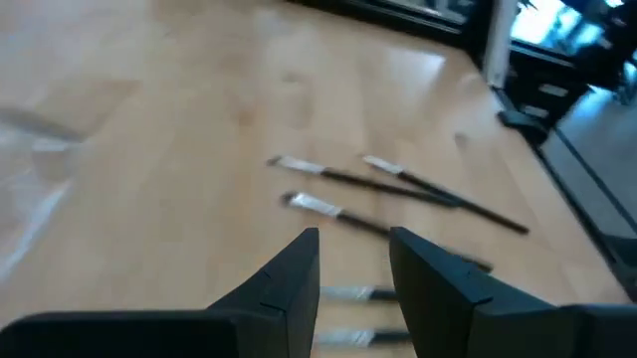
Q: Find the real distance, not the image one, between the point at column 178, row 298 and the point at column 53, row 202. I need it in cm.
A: Looks like 9.1 cm.
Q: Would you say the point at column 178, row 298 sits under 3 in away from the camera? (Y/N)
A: N
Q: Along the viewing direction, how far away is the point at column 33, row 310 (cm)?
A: I'd say 13.6 cm.
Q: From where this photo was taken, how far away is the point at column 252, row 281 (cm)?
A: The depth is 6.9 cm.
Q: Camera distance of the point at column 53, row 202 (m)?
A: Maybe 0.174 m.
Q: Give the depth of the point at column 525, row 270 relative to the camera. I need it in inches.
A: Looks like 8.9 in.
